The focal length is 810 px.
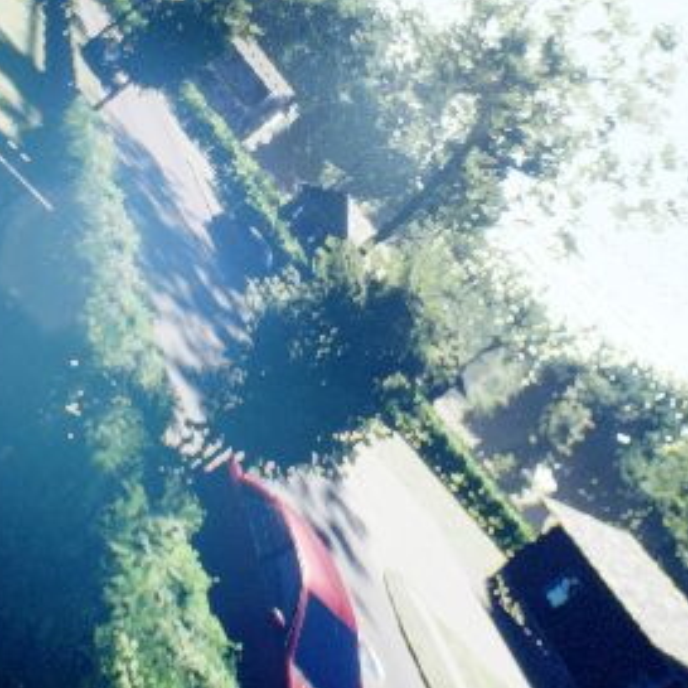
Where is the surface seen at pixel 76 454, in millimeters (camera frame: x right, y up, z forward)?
(-2552, -976, 7850)

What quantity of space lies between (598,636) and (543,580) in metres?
3.27

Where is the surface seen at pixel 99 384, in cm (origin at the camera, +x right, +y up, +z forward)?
(-269, -38, 890)

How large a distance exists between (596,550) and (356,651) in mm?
29597

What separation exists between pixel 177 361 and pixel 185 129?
4423 centimetres

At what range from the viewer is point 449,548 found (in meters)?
38.0

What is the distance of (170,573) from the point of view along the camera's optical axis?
7689 mm

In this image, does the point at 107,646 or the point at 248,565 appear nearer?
the point at 107,646

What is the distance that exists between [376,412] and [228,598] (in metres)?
3.00

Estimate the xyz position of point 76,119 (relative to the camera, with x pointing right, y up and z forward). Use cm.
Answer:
(-562, 467, 1588)

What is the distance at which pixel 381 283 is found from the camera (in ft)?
37.9

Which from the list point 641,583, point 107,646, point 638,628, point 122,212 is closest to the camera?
point 107,646

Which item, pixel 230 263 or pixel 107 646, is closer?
pixel 107 646

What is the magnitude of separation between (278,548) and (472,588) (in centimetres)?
2627

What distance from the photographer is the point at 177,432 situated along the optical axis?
586 inches

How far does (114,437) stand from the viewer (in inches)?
311

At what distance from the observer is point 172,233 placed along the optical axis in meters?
27.2

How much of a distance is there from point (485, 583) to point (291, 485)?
23195 mm

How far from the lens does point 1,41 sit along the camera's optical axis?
22.3 m

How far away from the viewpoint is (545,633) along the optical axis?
38078 millimetres

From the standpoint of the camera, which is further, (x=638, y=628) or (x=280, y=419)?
(x=638, y=628)

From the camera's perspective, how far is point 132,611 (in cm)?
651

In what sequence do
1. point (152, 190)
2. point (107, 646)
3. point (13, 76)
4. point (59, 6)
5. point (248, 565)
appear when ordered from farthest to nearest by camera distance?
point (59, 6), point (152, 190), point (13, 76), point (248, 565), point (107, 646)
